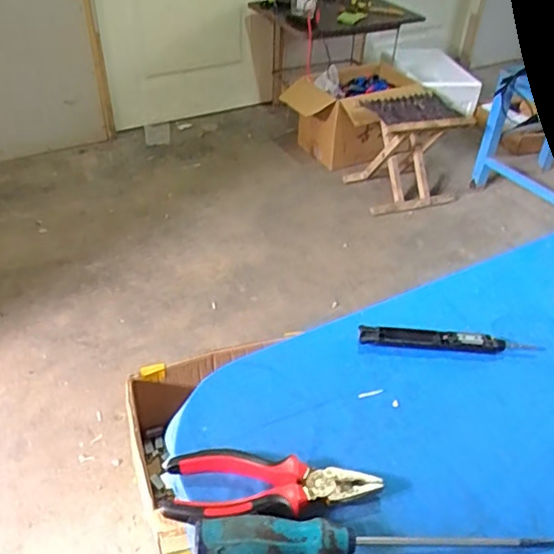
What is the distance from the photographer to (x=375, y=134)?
6.588ft

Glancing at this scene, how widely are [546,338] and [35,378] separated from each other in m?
1.124

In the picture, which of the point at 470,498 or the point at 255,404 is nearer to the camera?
the point at 470,498

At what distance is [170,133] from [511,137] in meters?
1.298

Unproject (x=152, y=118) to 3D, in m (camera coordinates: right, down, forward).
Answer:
(-0.505, -0.639, 2.274)

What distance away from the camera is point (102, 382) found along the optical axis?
130.4 cm

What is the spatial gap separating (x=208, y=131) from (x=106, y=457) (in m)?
1.401

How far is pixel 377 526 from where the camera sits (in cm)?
40.9

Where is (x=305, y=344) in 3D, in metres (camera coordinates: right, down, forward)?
(0.027, 0.065, 0.538)

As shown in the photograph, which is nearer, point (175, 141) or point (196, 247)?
point (196, 247)

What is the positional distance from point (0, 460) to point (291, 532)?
959 mm

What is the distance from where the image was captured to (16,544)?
1010mm

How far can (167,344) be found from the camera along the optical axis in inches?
55.15

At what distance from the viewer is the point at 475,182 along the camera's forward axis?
1949mm

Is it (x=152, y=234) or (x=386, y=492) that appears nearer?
(x=386, y=492)

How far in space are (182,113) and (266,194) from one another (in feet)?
2.161

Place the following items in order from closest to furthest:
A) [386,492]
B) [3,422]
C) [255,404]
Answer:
[386,492]
[255,404]
[3,422]

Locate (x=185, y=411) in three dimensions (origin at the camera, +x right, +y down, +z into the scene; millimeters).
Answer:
(-79, 116, 481)

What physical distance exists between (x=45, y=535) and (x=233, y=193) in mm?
1183

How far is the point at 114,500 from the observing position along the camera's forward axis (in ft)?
3.549

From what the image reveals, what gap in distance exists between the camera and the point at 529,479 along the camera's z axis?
44.3cm

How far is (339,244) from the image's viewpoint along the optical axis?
1.695 metres

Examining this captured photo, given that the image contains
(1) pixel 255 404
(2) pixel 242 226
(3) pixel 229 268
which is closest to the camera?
(1) pixel 255 404
